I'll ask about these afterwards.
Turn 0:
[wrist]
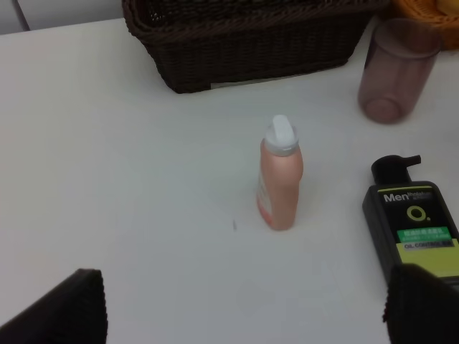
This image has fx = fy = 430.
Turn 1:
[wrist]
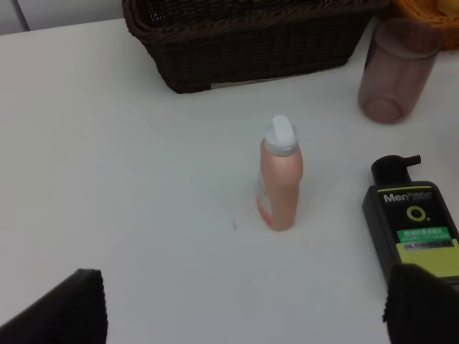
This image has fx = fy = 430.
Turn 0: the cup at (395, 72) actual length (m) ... 0.111
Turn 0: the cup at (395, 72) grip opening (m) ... 0.063
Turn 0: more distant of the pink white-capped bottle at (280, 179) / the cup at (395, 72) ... cup
